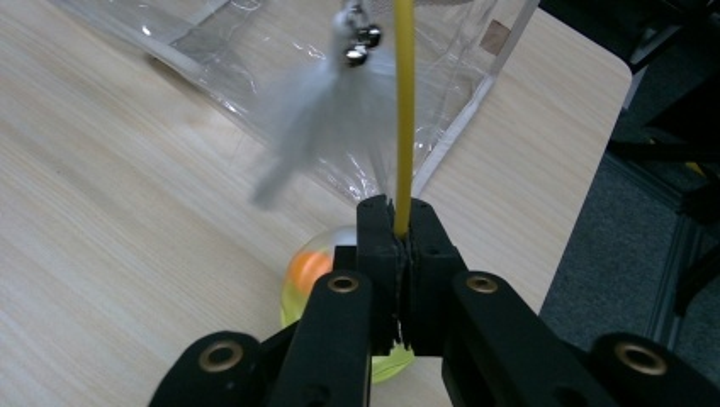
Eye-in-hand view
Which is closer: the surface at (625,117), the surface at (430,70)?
Should be the surface at (430,70).
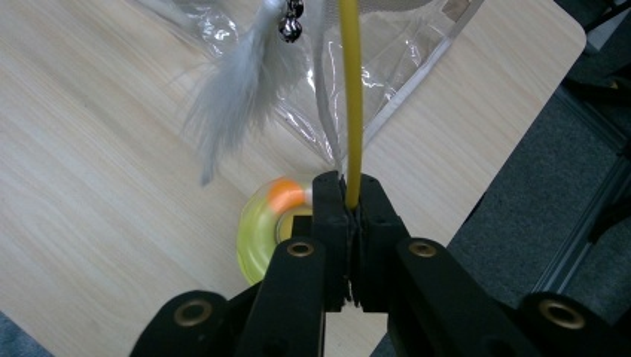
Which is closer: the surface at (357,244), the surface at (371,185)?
Should be the surface at (357,244).
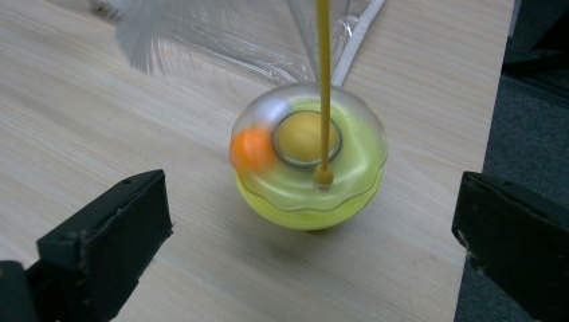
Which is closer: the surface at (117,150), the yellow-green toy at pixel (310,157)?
Should be the yellow-green toy at pixel (310,157).
